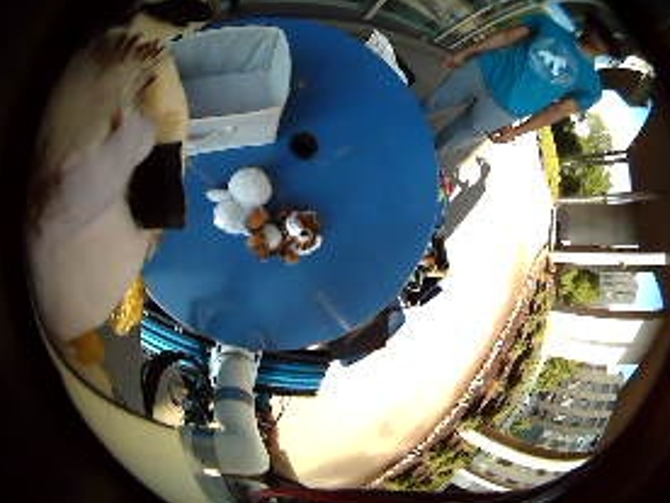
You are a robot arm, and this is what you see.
(1) distance from camera to the spot at (428, 232)?
Solution: 598 millimeters
(2) How far does the camera sit from the spot at (285, 137)?
Solution: 383 millimeters
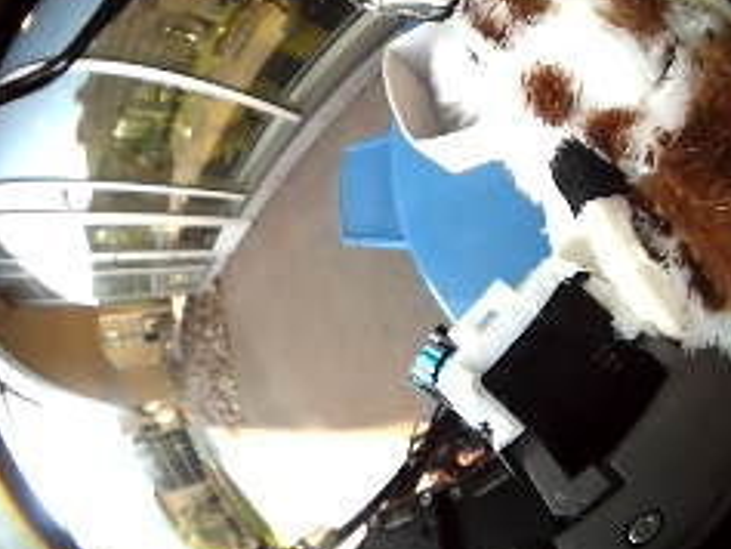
(3) distance from camera to the spot at (306, 41)?
Solution: 1073 millimeters
(4) How far does the camera sit from the spot at (306, 87)?
Solution: 1422 millimeters
